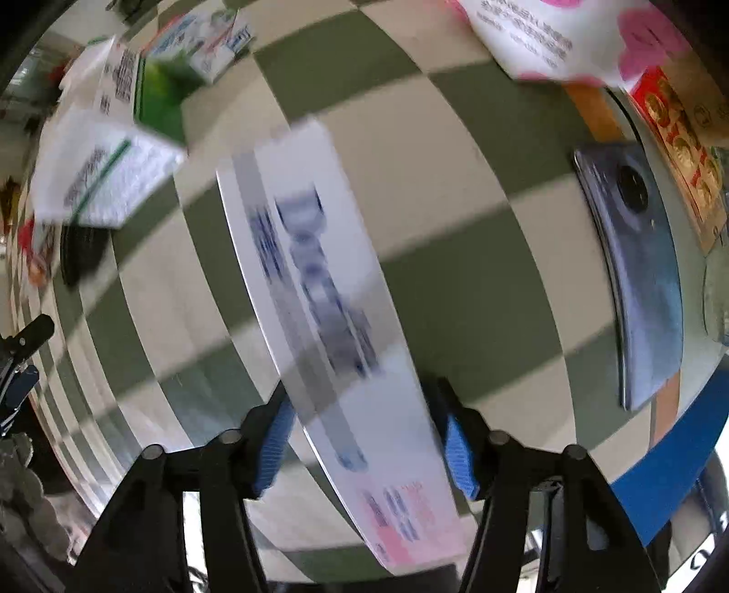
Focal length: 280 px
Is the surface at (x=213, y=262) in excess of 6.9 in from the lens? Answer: no
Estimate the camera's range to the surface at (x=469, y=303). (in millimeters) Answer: 124 mm, roughly.
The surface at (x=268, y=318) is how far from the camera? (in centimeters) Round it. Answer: That's 11 cm.
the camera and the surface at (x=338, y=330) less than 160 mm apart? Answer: yes
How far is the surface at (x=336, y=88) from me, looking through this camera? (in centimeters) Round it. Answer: It's roughly 12 cm from the lens.
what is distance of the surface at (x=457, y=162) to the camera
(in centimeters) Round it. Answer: 12 cm.
